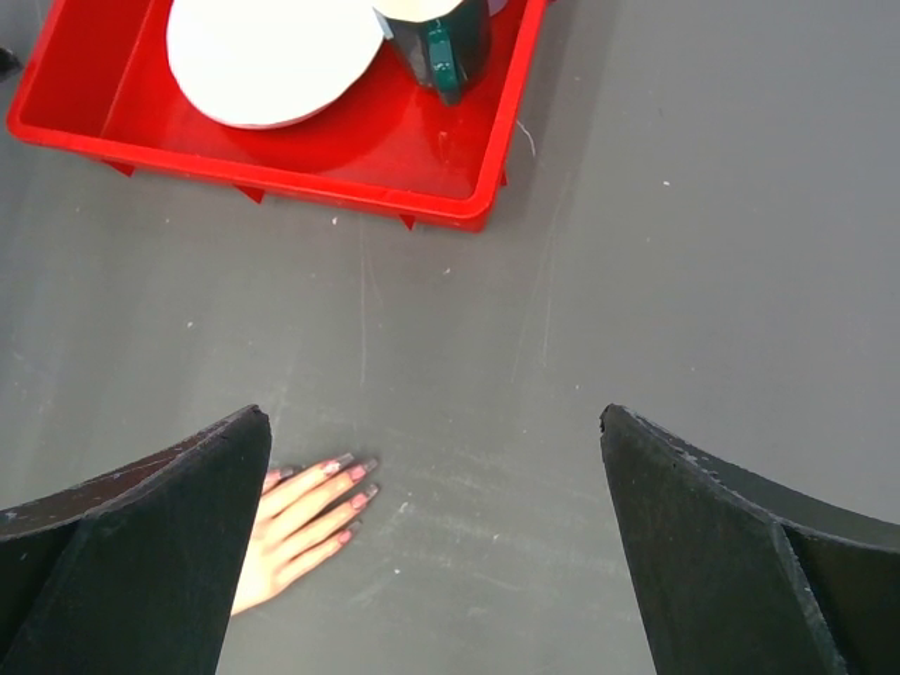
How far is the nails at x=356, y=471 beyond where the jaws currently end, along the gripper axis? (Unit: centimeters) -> I'd say 11.7 centimeters.
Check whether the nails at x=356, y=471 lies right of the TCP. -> No.
